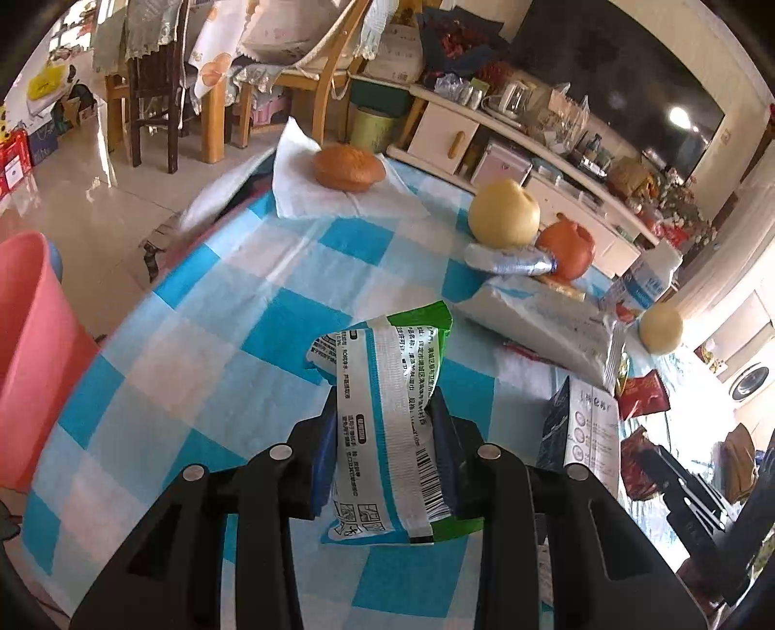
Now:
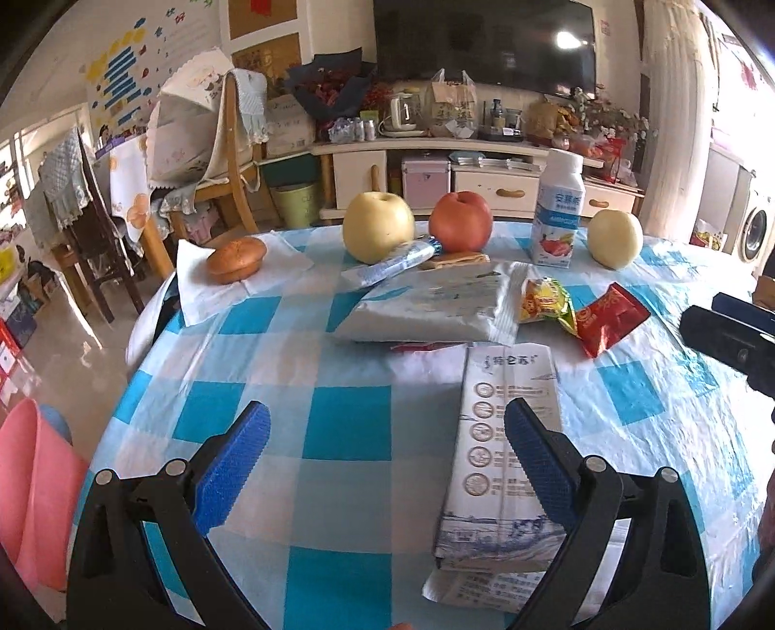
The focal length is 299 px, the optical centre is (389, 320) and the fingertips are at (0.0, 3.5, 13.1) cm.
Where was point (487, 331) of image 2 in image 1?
[602, 377]
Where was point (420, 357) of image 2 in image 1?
[518, 361]
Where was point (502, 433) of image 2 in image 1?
[588, 458]
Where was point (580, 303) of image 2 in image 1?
[631, 373]
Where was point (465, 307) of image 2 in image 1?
[585, 345]
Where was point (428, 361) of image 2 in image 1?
[524, 368]
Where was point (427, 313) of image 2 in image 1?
[558, 336]
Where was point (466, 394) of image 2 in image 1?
[570, 418]
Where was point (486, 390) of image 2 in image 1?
[580, 420]
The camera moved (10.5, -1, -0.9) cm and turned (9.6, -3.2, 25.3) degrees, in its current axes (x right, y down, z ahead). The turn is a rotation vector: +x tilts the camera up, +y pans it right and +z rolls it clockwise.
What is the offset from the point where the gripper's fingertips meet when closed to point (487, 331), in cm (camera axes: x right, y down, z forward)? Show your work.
In image 1: (602, 377)
Lens distortion: too large to triangulate
Estimated depth ≈ 15.7 cm
Right of the camera ≈ 5.3 cm
Down from the camera ≈ 0.6 cm
Offset = (right, down, depth) − fingertips = (5.3, 0.6, 15.7) − (0.0, 3.5, 13.1) = (5.3, -2.9, 2.6) cm
Between the fingers? no
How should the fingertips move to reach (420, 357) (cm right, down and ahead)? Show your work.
In image 1: (518, 361)
Lens distortion: too large to triangulate
Estimated depth ≈ 22.1 cm
Right of the camera = (x − centre x) × depth / focal length = (420 − 389) × 22.1 / 299 = 2.3 cm
Down from the camera = (y − centre y) × depth / focal length = (357 − 320) × 22.1 / 299 = 2.7 cm
Offset = (right, down, depth) − fingertips = (2.3, 2.7, 22.1) − (0.0, 3.5, 13.1) = (2.3, -0.8, 9.0) cm
Between the fingers? no
